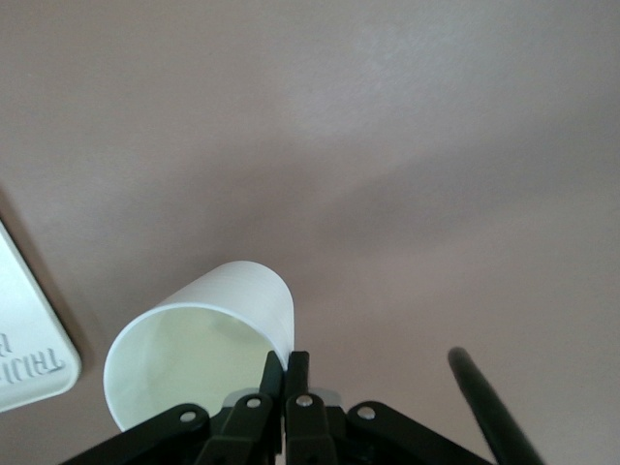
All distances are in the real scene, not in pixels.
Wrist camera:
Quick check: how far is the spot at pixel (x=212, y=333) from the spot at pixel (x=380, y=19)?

253 mm

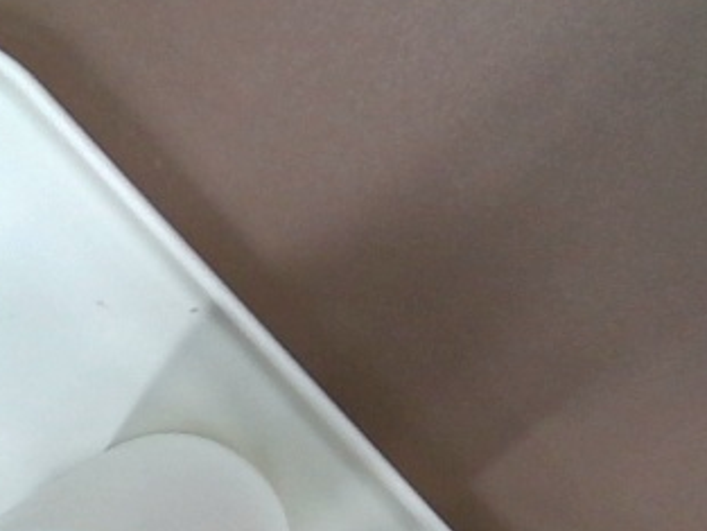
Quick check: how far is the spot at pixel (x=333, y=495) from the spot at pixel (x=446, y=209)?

77 mm

